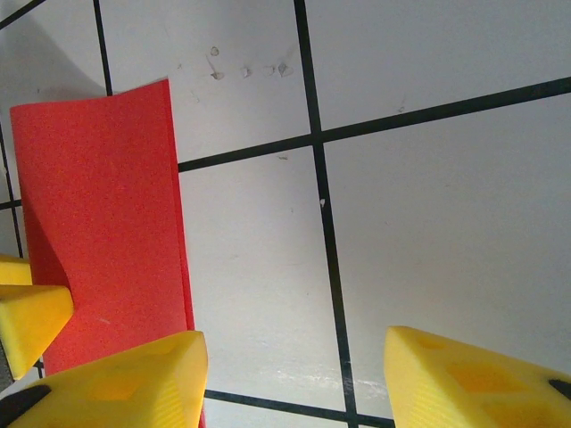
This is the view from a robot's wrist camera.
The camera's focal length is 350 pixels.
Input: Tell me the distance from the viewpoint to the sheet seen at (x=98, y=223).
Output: 17.5 centimeters.
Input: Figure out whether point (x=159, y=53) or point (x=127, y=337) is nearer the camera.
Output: Point (x=159, y=53) is nearer.
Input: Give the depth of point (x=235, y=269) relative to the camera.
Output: Approximately 14.2 centimeters.
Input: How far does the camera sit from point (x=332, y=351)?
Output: Roughly 12.7 centimeters from the viewpoint.
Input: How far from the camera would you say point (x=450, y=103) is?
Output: It's about 10.2 centimeters away.
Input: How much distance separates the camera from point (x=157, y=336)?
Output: Close to 16.6 centimeters.
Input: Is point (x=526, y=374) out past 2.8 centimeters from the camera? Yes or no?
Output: Yes
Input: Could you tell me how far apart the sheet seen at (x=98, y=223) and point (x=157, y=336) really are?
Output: approx 6.3 centimeters
